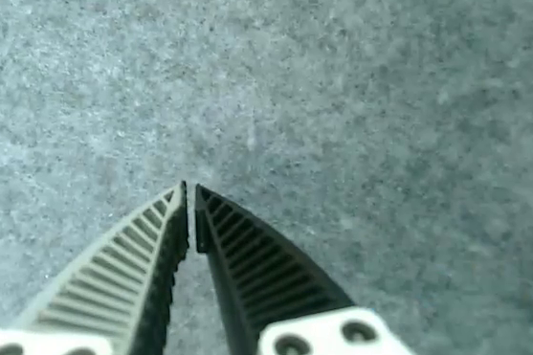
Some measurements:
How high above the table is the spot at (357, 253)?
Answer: 0.0 in.
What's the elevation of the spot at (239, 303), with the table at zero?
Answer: 2.5 in.
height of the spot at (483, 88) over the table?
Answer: 0.0 in.
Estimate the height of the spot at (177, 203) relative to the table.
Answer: 1.4 in.
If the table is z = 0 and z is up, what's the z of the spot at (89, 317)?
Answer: 2.8 in.
